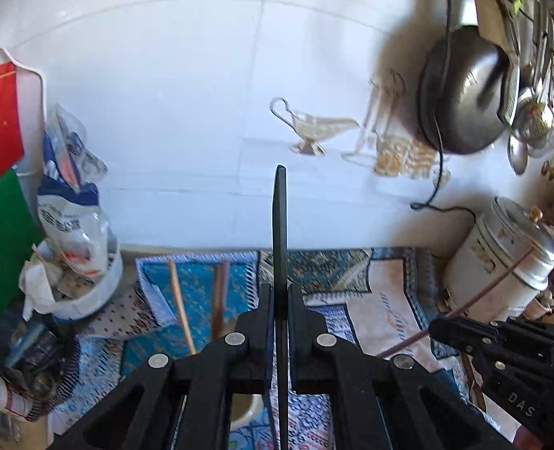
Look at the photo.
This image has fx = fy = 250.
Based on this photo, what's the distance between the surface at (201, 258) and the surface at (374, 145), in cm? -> 35.8
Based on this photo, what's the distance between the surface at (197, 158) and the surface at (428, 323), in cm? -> 55.7
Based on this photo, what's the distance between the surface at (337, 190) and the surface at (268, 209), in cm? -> 12.1
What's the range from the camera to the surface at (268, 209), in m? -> 0.417
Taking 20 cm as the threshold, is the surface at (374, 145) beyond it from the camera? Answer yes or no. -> yes
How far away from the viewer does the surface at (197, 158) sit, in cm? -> 34.5
